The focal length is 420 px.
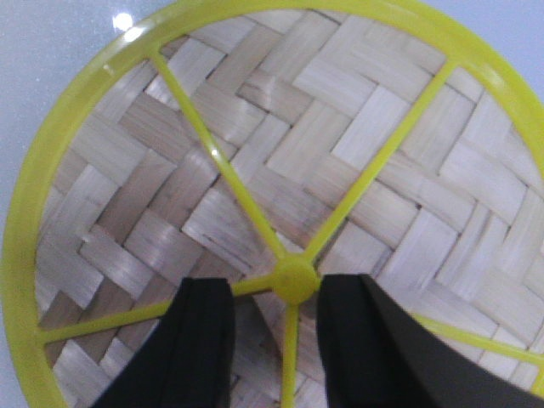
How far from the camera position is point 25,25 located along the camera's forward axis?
18.2 centimetres

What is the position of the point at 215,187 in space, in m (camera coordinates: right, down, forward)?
(-0.018, -0.002, 0.141)

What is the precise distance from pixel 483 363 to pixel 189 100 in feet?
0.45

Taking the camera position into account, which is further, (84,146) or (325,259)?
(84,146)

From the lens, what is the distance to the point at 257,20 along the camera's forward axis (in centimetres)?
15.7

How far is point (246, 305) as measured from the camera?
136 millimetres

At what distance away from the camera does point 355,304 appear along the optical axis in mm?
101

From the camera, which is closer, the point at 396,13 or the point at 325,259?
the point at 325,259

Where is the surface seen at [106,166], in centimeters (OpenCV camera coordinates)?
(-5.8, -1.0, 15.1)

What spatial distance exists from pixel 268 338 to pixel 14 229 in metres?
0.10

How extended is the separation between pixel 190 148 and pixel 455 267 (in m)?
0.10

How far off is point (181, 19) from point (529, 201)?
0.14 meters

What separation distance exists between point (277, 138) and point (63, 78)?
0.338 feet

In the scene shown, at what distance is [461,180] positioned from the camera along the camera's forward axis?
145mm

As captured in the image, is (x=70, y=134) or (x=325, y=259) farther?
(x=70, y=134)

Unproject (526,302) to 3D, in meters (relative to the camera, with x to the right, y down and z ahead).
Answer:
(0.090, 0.038, 0.148)

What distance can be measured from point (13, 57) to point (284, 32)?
0.390 feet

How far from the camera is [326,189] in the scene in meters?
0.14

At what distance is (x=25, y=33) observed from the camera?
0.18m

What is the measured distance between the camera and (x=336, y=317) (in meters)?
0.10

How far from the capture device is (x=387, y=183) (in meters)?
0.14
